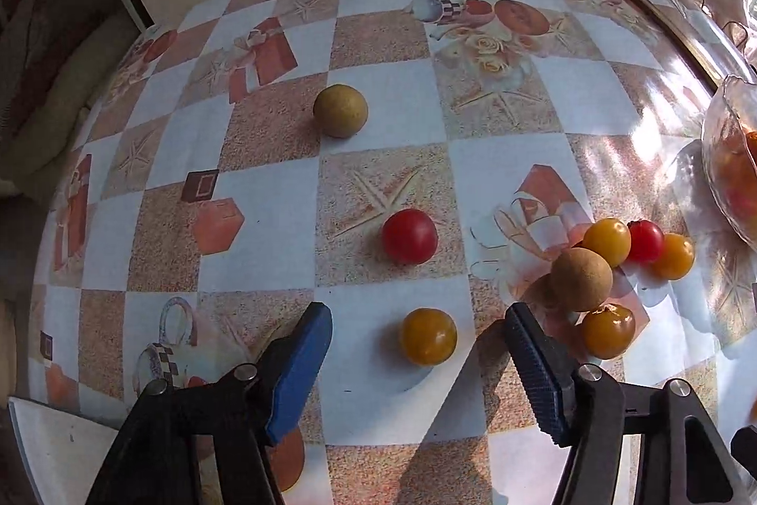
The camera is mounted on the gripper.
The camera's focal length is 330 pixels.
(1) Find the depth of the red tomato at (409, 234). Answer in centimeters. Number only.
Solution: 12.1
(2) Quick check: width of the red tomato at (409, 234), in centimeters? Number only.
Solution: 2.1
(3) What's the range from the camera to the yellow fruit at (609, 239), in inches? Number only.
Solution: 4.5
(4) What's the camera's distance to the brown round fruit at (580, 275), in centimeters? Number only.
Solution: 10.8
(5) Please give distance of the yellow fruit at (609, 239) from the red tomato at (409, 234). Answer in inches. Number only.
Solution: 3.2
